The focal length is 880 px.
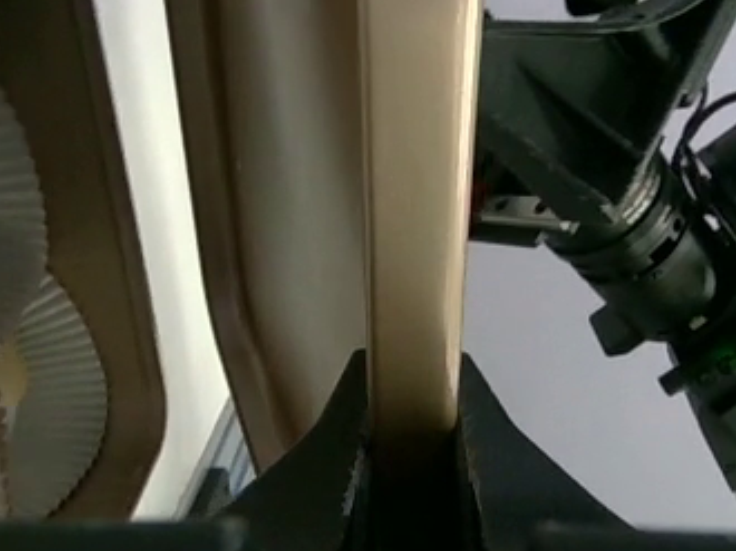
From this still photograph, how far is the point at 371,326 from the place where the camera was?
9.8cm

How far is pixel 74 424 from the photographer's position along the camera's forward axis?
30.1 cm

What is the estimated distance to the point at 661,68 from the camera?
0.272 meters

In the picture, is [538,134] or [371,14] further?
[538,134]

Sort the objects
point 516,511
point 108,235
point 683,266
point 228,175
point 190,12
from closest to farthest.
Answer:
point 516,511 → point 190,12 → point 228,175 → point 108,235 → point 683,266

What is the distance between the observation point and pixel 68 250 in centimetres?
28.9

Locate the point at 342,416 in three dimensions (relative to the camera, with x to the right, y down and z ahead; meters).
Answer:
(-0.003, 0.018, 0.113)

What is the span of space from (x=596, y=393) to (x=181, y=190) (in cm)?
42.3

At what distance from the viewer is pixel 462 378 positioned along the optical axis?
5.08 inches

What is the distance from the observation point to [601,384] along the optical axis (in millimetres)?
761

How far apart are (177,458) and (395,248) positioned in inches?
17.41

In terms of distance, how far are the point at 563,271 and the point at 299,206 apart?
21.61 inches

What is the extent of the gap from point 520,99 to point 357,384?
0.149m

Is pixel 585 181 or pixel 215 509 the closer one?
pixel 585 181

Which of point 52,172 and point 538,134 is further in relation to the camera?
point 52,172

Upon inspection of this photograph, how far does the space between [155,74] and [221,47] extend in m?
0.254

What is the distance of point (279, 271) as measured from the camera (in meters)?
0.236

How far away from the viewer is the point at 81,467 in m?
0.292

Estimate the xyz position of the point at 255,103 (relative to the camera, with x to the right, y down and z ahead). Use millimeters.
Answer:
(-28, -44, 226)

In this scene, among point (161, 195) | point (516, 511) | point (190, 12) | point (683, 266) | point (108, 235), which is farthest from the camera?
point (161, 195)

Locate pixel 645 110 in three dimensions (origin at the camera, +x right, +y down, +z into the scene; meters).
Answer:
(0.088, -0.052, 0.270)

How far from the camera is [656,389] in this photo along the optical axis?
29.85 inches

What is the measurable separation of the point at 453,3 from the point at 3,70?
0.721 ft
